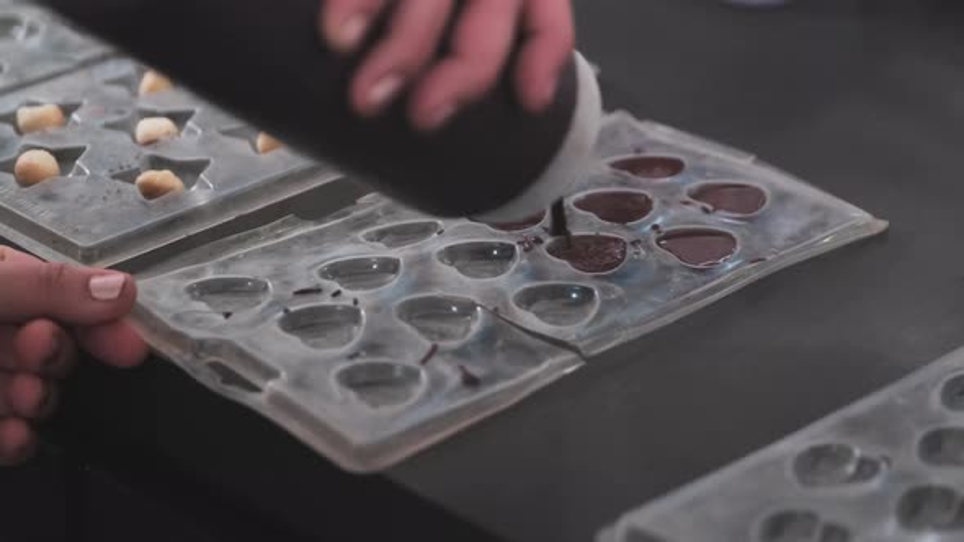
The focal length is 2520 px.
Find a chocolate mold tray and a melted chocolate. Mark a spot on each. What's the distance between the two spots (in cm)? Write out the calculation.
Chocolate mold tray: pixel (348, 340), depth ≈ 84.9 cm
Melted chocolate: pixel (700, 247), depth ≈ 91.0 cm
Gap in the image plane ≈ 12.8 cm
Depth gap = 91.0 - 84.9 = 6.1 cm
Distance = √(gap in the image plane² + depth gap²) = √(12.8² + 6.1²) = 14.2 cm
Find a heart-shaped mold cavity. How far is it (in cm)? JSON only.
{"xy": [835, 466], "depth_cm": 78.1}
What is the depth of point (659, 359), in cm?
84.8
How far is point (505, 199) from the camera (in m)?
0.77
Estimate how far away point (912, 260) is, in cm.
91.5
